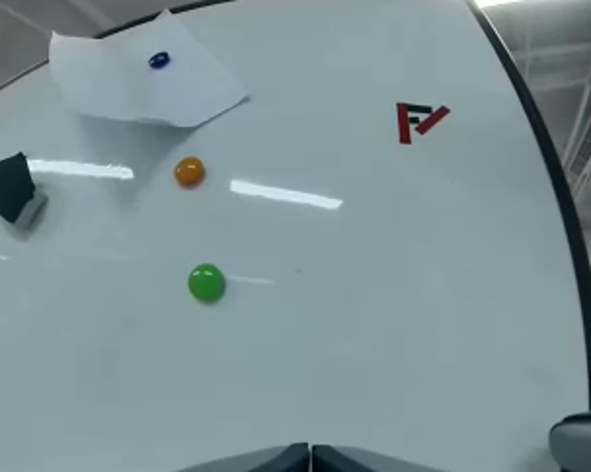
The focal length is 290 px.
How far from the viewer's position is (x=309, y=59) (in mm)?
352

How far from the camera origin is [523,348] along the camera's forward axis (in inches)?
7.49

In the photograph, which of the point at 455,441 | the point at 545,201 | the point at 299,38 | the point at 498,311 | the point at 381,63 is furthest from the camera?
the point at 299,38

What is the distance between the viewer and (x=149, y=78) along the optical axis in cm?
38.3

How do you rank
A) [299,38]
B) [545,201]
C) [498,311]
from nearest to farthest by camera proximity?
[498,311] → [545,201] → [299,38]

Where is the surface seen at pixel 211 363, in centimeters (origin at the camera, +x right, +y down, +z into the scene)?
(-7.0, 10.2, 21.9)

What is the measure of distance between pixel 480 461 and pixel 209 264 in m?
0.275

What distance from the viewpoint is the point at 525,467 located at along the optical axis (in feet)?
0.489

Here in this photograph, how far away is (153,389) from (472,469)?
0.895ft

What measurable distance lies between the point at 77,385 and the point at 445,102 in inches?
18.92

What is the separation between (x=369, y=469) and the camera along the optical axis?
72 mm

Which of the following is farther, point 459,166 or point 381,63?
point 381,63

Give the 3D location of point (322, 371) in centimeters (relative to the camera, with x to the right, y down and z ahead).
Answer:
(2.0, 10.2, 20.6)

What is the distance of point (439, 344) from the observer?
20.2 centimetres

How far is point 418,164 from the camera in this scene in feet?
0.888

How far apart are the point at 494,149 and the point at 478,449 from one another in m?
0.283

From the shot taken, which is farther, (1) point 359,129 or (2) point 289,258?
(1) point 359,129

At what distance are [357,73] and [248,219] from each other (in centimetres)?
21.9

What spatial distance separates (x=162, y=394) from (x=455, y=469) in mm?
247

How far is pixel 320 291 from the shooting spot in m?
0.232

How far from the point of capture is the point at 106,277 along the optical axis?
26.6 centimetres

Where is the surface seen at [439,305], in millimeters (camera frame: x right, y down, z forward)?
(116, 52, 215)

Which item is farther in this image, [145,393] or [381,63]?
[381,63]
